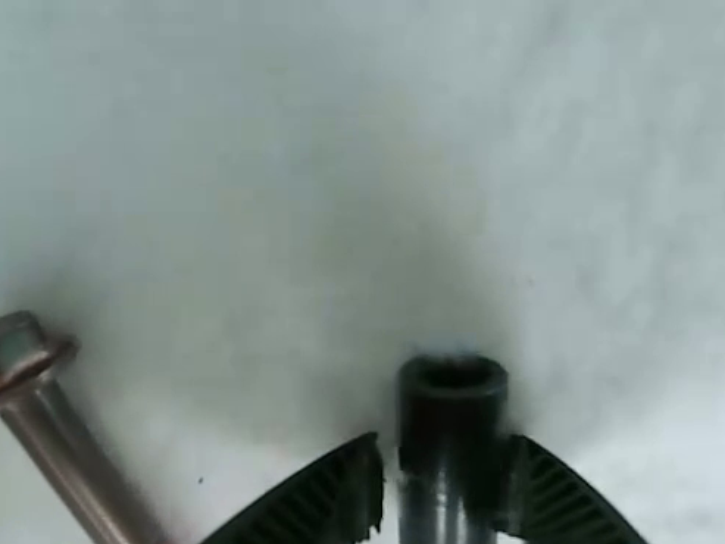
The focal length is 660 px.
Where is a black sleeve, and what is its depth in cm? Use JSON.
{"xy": [453, 493], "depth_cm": 10.9}
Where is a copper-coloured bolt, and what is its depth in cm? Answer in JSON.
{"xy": [65, 443], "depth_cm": 10.8}
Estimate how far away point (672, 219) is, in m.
0.108
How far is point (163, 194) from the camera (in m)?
0.103
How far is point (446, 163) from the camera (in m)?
0.103
